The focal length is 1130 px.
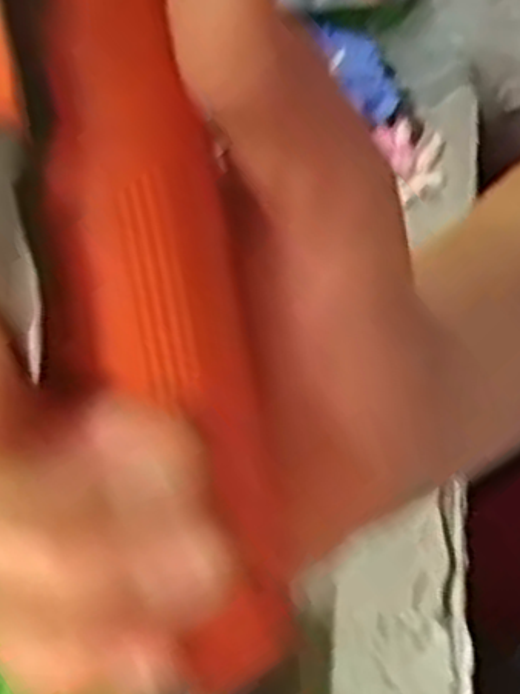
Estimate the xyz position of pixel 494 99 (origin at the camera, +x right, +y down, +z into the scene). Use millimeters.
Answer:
(133, -140, 626)

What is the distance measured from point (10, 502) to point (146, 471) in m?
0.019

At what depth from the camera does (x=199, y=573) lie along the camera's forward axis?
0.173 metres

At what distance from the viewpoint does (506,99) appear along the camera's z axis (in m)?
0.631

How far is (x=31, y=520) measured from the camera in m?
0.167

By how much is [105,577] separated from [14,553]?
0.53 inches

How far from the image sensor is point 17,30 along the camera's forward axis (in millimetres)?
155

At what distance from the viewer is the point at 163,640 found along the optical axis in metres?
0.176

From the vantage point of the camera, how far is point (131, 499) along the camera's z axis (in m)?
0.168

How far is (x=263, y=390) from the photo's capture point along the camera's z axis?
194 mm

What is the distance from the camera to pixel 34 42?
6.19 inches

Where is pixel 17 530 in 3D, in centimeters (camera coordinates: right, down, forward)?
(-3.4, 2.6, 16.8)

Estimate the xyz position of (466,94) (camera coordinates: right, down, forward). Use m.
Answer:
(0.109, -0.133, 0.585)

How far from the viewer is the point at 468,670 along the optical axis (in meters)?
0.370
